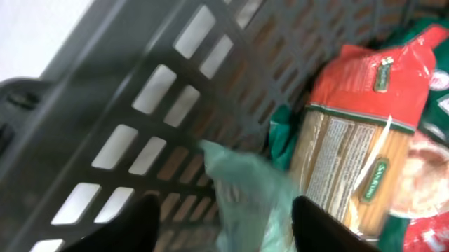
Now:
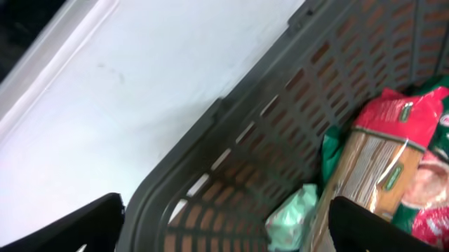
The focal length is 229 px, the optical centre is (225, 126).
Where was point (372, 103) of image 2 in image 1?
[331, 66]
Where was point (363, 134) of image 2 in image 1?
[321, 116]
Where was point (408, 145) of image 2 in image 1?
[392, 127]
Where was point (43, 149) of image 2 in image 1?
out of view
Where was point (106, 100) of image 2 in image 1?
out of view
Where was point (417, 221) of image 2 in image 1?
[409, 236]
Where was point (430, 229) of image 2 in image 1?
[428, 246]
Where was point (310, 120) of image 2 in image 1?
[244, 104]
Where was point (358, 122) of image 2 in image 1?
[314, 98]
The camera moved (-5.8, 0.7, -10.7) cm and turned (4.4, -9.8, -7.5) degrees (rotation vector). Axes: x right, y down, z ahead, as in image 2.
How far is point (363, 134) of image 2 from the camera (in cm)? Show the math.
Match in image 1: (321, 116)
Lens distortion: small
Without the rotation = (321, 116) rotated by (-4.4, 9.8, 7.5) degrees = (371, 150)
Parallax in y = 150 - 134 = 16 px
Pixels from centre = 150 - 126 = 24 px
Depth = (focal length · move down - pixels from centre · move ahead) / parallax = (229 · 0.7 - 24 · (-10.7)) / 16 = (160.3 - (-256.8)) / 16 = 417.1 / 16 = 26.1 cm
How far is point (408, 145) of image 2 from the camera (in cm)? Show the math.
Match in image 1: (392, 127)
Lens distortion: small
Without the rotation = (392, 127) rotated by (-4.4, 9.8, 7.5) degrees = (460, 175)
Parallax in x = 460 - 408 = 52 px
Pixels from centre = 460 - 225 = 235 px
Depth = (focal length · move right - pixels from centre · move ahead) / parallax = (229 · (-5.8) - 235 · (-10.7)) / 52 = (-1328.2 - (-2514.5)) / 52 = 1186.3 / 52 = 22.8 cm
